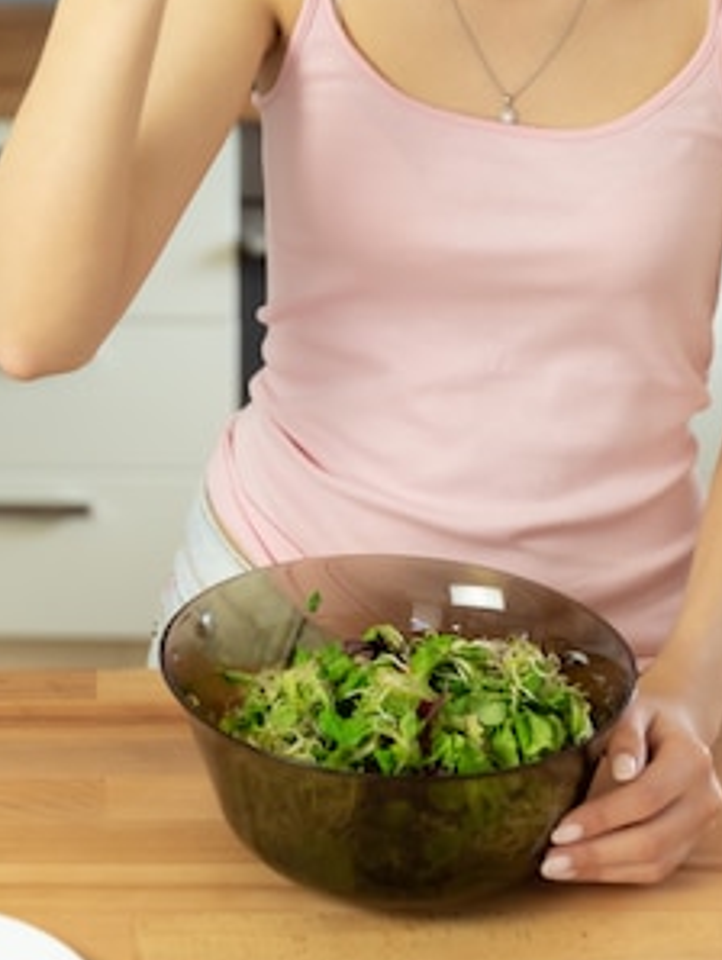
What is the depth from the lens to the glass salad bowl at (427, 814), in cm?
120.9
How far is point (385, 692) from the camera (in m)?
1.225
